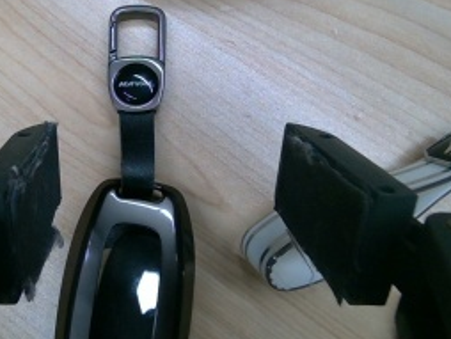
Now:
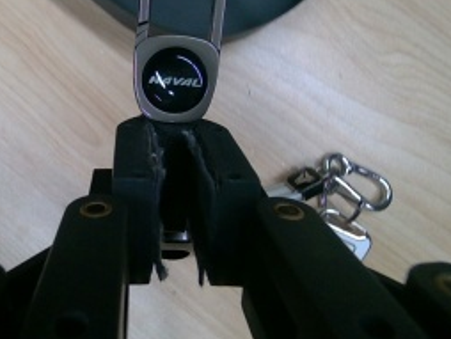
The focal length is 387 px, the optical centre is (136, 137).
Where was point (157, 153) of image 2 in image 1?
on the gripper
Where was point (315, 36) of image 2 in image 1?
out of view
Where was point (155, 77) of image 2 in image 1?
moved
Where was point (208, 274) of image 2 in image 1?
on the gripper
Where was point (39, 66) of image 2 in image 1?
[19, 21]
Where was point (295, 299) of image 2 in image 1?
on the gripper
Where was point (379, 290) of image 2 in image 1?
on the gripper
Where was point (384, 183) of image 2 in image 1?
out of view
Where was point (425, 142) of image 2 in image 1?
out of view
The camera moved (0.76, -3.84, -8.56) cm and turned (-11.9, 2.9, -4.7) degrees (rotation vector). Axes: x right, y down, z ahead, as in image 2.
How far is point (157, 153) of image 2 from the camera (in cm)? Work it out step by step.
Same point in image 1: it moves with the camera, so can't triangulate
Depth ~ 9.3 cm
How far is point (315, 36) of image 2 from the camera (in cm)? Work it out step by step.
Same point in image 1: out of view, so can't triangulate
Depth ~ 22.8 cm
